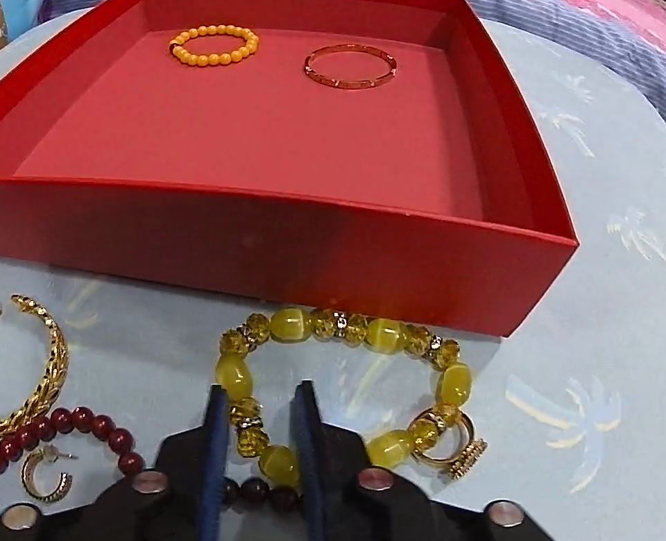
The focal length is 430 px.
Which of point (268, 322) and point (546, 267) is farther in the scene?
point (268, 322)

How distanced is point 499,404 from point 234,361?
87 mm

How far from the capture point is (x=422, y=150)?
0.662 ft

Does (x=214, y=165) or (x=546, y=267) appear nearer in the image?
(x=546, y=267)

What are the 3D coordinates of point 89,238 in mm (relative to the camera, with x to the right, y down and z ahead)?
(-79, -12, 125)

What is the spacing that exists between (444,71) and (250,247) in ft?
0.70

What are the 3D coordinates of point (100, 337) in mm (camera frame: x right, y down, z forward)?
(-80, 23, 132)

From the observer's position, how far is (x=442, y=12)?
0.855ft

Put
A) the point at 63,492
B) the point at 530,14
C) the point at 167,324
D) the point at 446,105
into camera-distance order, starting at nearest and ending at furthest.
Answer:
the point at 63,492 → the point at 167,324 → the point at 446,105 → the point at 530,14

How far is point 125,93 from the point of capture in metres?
0.22

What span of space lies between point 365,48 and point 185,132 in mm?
143

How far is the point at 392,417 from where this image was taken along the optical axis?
0.410 feet

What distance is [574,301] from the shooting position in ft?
0.51

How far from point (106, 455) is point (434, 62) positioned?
0.29m

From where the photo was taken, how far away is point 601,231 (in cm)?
18.3

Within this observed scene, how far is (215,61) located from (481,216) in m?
0.19

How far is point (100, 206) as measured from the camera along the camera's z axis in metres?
0.11

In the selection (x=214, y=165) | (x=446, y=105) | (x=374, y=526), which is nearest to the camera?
(x=374, y=526)

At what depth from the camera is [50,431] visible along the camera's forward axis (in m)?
0.11

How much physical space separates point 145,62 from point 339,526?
0.965 ft

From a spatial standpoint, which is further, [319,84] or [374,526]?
[319,84]

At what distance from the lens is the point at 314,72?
9.34 inches

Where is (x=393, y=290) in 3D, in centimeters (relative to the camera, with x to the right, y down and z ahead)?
(1.8, 0.6, 12.7)
